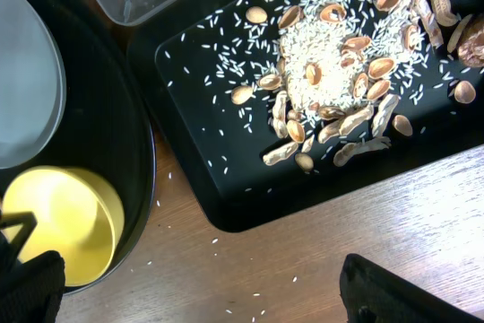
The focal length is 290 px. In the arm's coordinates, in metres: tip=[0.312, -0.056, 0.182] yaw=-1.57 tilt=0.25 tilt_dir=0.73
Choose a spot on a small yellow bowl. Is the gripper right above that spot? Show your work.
Small yellow bowl: pixel (73, 201)
Spot straight below the gripper: (235, 149)
Gap right in the picture ≈ -0.175 m
Gap up in the picture ≈ -0.064 m
Picture right, in the arm's axes = (cos(yaw), sin(yaw)) = (cos(-1.57), sin(-1.57)) = (0.001, -1.000)
Picture up, in the arm's axes = (-sin(yaw), cos(yaw)) = (1.000, 0.001)
Move = gap right * picture right + gap up * picture up = -0.175 * (0.001, -1.000) + (-0.064) * (1.000, 0.001) = (-0.064, 0.175) m
Target = tip + move = (0.312, -0.056) + (-0.064, 0.175) = (0.248, 0.119) m
Distance to move = sqrt((-0.064)^2 + 0.175^2) = 0.186 m
Lined up (within 0.02 m)? 0.186 >= 0.02, so no
